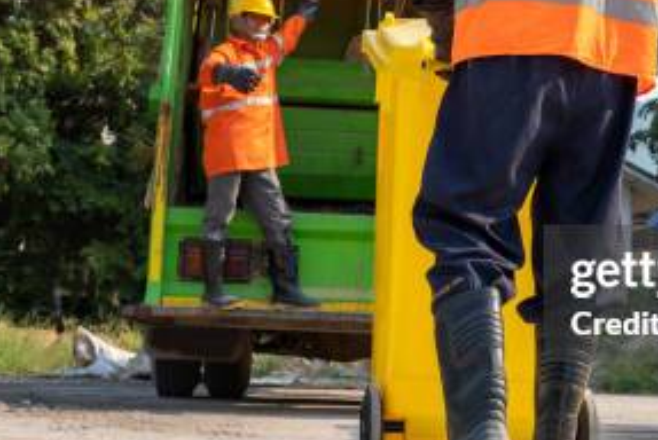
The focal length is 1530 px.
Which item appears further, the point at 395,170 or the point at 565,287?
the point at 395,170

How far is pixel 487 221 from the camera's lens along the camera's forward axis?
3256 mm

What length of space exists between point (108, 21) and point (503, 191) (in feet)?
69.2

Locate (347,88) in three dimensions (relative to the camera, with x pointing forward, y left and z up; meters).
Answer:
(9.29, -0.11, 0.80)

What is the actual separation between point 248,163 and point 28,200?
1617 cm

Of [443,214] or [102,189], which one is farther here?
[102,189]

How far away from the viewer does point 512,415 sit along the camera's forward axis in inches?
175

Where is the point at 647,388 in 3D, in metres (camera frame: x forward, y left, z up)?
(15.20, -3.18, -1.69)

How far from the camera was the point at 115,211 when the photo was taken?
2322 cm

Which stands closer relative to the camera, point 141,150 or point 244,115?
point 244,115

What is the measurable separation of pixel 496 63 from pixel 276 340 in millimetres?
6332

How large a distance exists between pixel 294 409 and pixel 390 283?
4155 millimetres

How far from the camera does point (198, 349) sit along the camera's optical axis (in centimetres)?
816

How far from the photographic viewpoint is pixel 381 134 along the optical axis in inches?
192

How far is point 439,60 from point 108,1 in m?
20.7

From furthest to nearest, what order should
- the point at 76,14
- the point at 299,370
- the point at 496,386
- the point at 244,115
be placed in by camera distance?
the point at 76,14
the point at 299,370
the point at 244,115
the point at 496,386

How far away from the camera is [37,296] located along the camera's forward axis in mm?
23436

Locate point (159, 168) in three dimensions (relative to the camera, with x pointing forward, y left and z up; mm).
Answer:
(7908, 871, 267)

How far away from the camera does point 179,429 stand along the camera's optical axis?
6220 mm

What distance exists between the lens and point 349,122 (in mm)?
9263

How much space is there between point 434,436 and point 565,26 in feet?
5.29

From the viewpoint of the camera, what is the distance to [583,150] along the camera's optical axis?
134 inches

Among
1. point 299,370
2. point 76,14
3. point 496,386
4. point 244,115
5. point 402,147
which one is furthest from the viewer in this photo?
point 76,14
